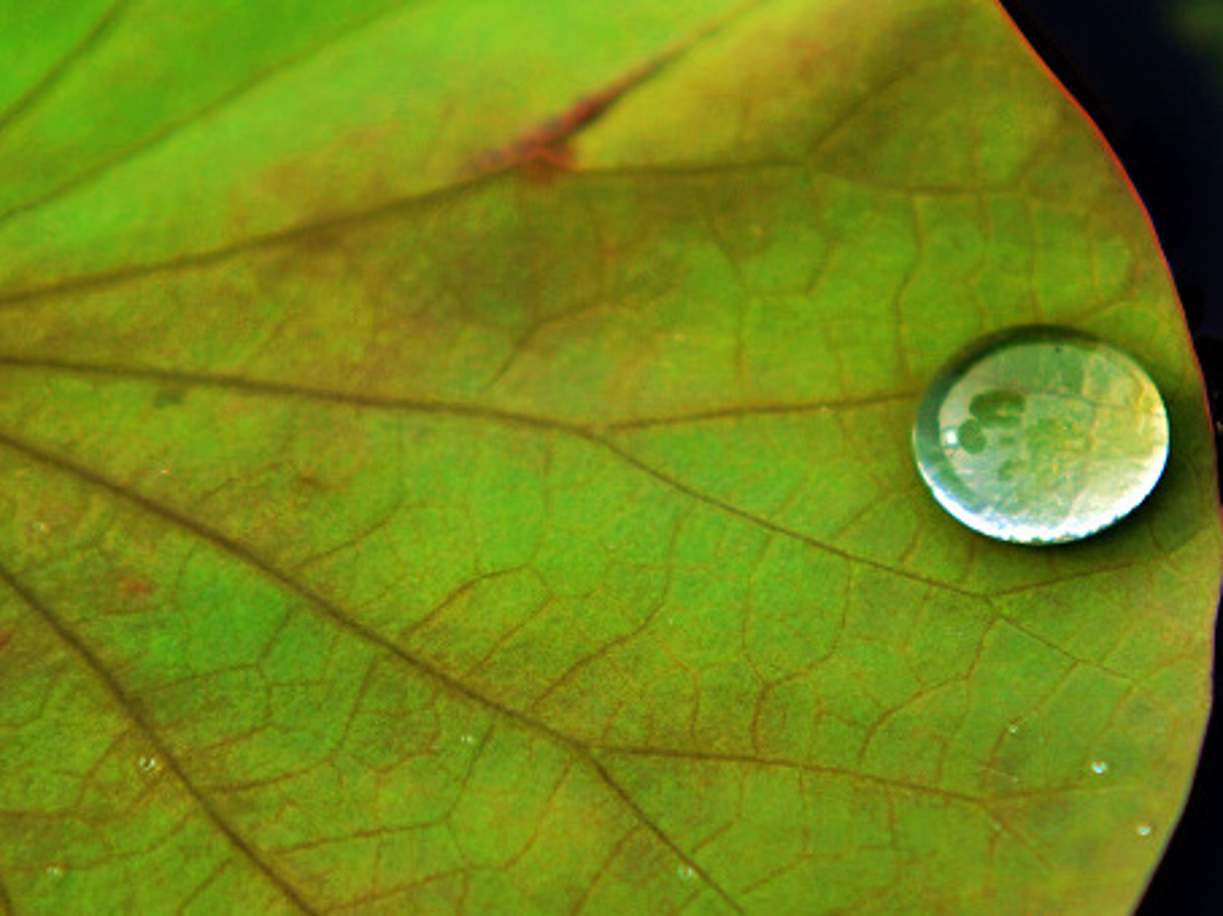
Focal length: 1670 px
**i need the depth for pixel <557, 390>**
14.5 centimeters

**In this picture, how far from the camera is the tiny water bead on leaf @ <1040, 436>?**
13.8 centimeters

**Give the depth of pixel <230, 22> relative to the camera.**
14.6 centimeters

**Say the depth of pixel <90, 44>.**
14.6 centimeters

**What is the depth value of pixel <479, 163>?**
14.4 centimeters

